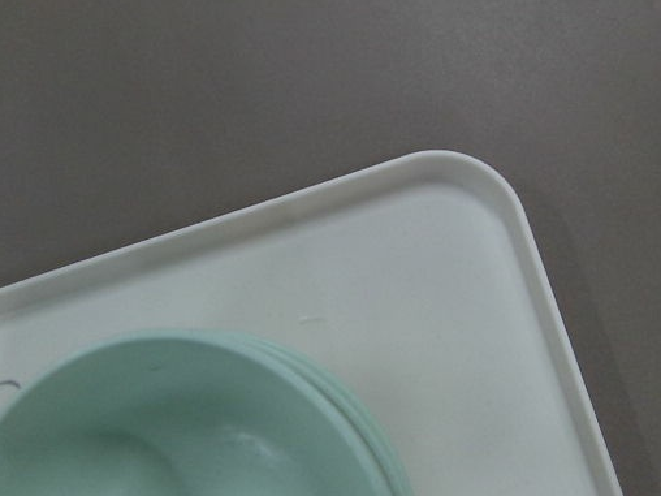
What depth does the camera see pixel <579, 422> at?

Looking through the camera, pixel <579, 422> is about 8.4 inches away.

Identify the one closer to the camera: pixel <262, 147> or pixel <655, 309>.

The nearer to the camera, of pixel <262, 147> and pixel <655, 309>, is pixel <655, 309>.

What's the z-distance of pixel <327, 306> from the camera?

Measured from the camera, pixel <327, 306> is 9.4 inches away.

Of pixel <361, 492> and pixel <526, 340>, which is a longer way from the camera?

Between pixel <361, 492> and pixel <526, 340>, the greater distance from the camera belongs to pixel <526, 340>.

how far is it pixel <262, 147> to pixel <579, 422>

Pixel <262, 147> and pixel <579, 422> are 6.4 inches apart.

